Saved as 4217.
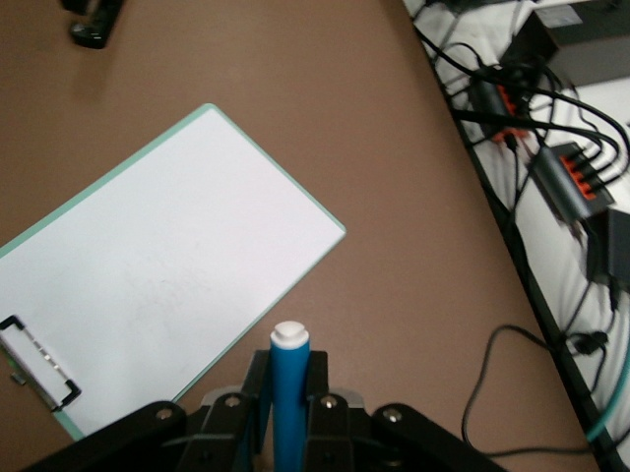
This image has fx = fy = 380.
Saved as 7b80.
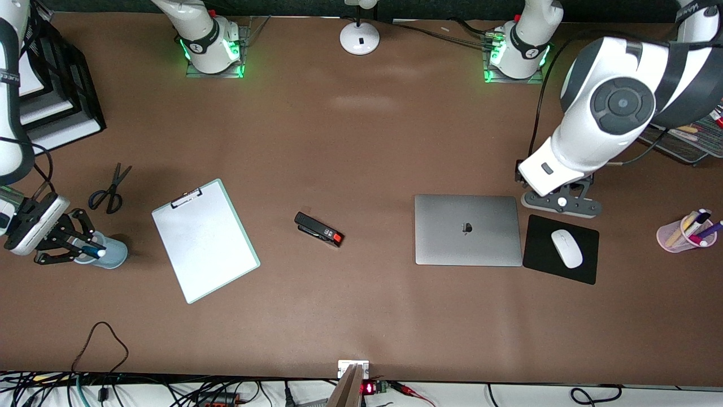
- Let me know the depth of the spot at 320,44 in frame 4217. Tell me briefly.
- Somewhere near 490 mm.
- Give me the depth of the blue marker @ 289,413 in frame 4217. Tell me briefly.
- The blue marker @ 289,413 in frame 4217 sits about 146 mm away.
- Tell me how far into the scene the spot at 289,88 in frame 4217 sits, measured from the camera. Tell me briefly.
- About 462 mm from the camera.
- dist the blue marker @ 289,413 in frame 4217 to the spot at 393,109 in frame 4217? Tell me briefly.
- That's roughly 411 mm.
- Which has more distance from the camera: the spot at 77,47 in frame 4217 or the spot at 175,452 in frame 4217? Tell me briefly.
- It would be the spot at 77,47 in frame 4217.
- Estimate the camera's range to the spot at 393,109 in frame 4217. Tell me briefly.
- 472 mm or so.
